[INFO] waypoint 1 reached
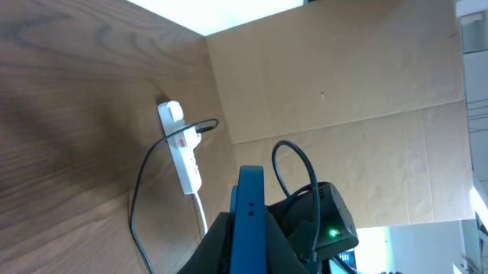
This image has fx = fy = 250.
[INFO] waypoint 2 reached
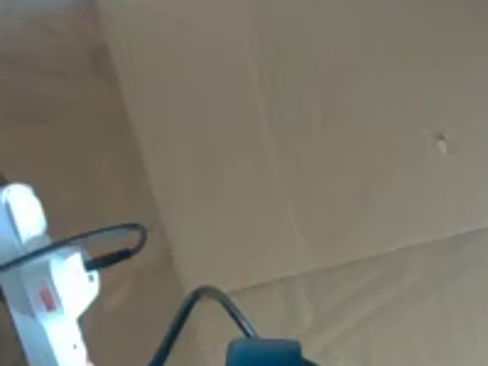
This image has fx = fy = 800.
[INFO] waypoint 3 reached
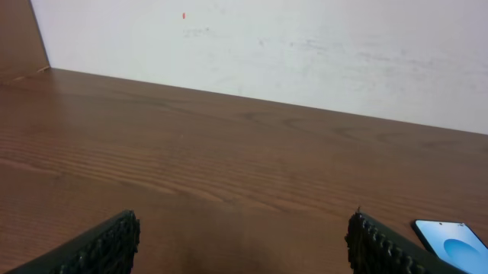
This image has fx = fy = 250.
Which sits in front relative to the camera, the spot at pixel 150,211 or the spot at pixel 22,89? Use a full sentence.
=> Comparing how far the spot at pixel 150,211 and the spot at pixel 22,89 are from the camera, the nearer is the spot at pixel 150,211.
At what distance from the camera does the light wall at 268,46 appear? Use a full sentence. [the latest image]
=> The light wall at 268,46 is at a depth of 55.1 cm.
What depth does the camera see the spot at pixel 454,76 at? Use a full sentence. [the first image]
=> The camera sees the spot at pixel 454,76 at a depth of 73.2 cm.
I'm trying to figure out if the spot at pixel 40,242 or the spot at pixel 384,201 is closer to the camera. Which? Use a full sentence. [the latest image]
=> Checking the spot at pixel 40,242 against the spot at pixel 384,201, the one with less depth is the spot at pixel 40,242.
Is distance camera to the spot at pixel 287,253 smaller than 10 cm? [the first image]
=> yes
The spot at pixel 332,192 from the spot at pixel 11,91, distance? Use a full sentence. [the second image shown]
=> As the crow flies, the spot at pixel 332,192 to the spot at pixel 11,91 is 41.2 cm.
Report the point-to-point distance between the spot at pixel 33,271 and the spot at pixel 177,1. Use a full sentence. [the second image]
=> A straight line from the spot at pixel 33,271 to the spot at pixel 177,1 would be 50.5 cm long.
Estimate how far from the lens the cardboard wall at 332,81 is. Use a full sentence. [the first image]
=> The depth of the cardboard wall at 332,81 is 83.0 cm.
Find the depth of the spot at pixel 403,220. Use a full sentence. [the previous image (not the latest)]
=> The camera's distance to the spot at pixel 403,220 comes out to 95.4 cm.
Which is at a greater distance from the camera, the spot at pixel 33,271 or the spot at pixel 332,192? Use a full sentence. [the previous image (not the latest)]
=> Of the two, the spot at pixel 33,271 and the spot at pixel 332,192, the farther is the spot at pixel 332,192.
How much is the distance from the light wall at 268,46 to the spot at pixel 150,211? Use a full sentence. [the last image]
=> The direct distance between the light wall at 268,46 and the spot at pixel 150,211 works out to 42.2 cm.
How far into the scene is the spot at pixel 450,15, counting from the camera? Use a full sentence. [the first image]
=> The spot at pixel 450,15 lies at roughly 70.2 cm from the camera.
